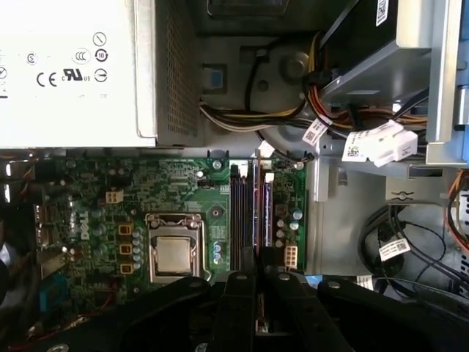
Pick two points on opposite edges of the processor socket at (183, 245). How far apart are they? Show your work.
Physical span: about 5.0 cm
Opposite edges: (149, 249), (204, 244)
Span in the image = sqrt((204 - 149)^2 + (249 - 244)^2) = 55 px
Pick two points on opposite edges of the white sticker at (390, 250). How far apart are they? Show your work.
Physical span: about 2.4 cm
Opposite edges: (379, 255), (407, 243)
Span in the image = sqrt((407 - 379)^2 + (255 - 243)^2) = 30 px
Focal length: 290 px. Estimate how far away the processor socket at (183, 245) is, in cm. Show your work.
Depth = focal length * physical span / span in the image = 290 * 5.0 / 55 = 26.4 cm
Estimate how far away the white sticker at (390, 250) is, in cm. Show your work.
Depth = focal length * physical span / span in the image = 290 * 2.4 / 30 = 23.2 cm
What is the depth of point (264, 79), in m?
0.259
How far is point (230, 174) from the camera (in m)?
0.249
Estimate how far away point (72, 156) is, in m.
0.263
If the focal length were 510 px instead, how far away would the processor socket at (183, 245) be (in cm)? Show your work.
Depth = focal length * physical span / span in the image = 510 * 5.0 / 55 = 46.4 cm
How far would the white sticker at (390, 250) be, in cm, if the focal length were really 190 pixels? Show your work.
Depth = focal length * physical span / span in the image = 190 * 2.4 / 30 = 15.2 cm
